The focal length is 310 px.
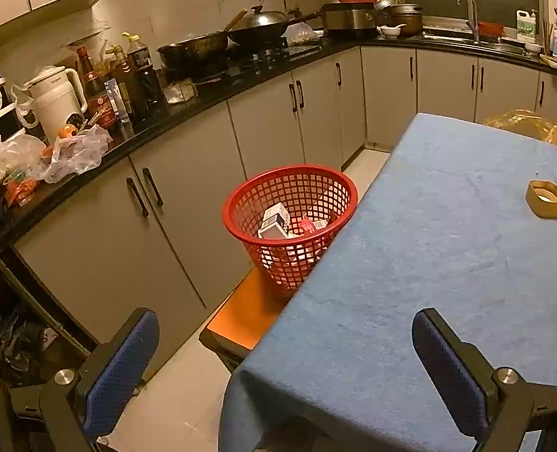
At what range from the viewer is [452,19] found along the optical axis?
1.535m

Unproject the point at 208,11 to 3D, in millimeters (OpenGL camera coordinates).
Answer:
(-377, 1128, -1285)

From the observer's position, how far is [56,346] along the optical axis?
65.8cm

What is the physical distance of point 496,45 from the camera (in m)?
1.221

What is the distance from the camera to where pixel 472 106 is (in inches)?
54.49

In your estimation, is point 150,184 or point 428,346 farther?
point 150,184

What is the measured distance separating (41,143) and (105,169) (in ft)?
0.809

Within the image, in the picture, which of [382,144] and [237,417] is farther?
[382,144]

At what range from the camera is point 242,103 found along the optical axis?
1005 millimetres

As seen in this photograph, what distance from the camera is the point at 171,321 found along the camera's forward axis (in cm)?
102.2

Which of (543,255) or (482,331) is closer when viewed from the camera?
(482,331)

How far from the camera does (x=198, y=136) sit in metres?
0.901

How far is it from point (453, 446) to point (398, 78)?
6.096 ft

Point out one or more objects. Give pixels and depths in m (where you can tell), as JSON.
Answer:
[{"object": "squashed brown cardboard ring", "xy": [544, 199]}, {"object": "red mesh basket", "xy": [289, 219]}, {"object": "L-shaped black counter", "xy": [197, 111], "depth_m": 0.859}, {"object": "blue-clothed table", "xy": [436, 289], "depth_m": 0.301}]

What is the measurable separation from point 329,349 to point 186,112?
78.4 centimetres

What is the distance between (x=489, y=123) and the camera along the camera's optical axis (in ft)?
3.016

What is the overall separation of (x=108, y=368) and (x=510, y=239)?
448 mm

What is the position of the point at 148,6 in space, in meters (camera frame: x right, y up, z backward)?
(-0.598, 0.993, -1.028)
